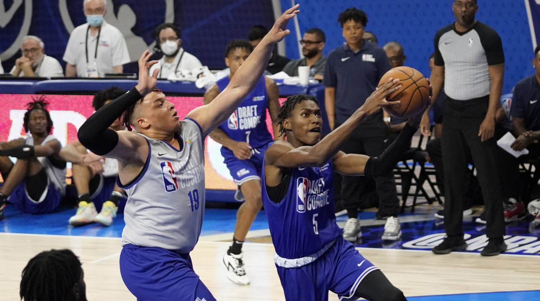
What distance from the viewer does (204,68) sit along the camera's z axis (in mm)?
16797

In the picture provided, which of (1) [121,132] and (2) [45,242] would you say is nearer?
(1) [121,132]

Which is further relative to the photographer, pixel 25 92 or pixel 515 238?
pixel 25 92

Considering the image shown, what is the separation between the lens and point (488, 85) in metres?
12.6

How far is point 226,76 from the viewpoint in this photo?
13102mm

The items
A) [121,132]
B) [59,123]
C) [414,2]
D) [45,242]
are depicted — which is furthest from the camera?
[414,2]

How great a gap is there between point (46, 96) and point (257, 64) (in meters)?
10.0

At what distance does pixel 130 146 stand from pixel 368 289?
56.7 inches

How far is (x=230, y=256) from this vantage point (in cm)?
1176

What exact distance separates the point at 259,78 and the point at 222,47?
714 inches

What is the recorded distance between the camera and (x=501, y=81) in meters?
12.3

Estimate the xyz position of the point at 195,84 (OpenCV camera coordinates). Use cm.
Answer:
(-87, -76, 1664)

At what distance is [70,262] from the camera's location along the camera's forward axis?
514cm

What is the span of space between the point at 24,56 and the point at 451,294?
10794 millimetres

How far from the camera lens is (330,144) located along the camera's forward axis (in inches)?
275

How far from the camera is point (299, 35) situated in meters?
25.4

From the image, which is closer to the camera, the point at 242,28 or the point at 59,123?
the point at 59,123

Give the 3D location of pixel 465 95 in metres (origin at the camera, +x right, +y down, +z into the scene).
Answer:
(1.73, -0.49, 12.66)

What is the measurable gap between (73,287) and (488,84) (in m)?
8.06

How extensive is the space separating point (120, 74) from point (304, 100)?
9.71m

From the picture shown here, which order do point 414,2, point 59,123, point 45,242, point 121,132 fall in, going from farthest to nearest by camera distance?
point 414,2 > point 59,123 > point 45,242 > point 121,132

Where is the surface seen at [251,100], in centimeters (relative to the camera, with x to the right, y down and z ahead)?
(-16, -45, 1289)

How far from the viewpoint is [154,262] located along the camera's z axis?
6.96 meters
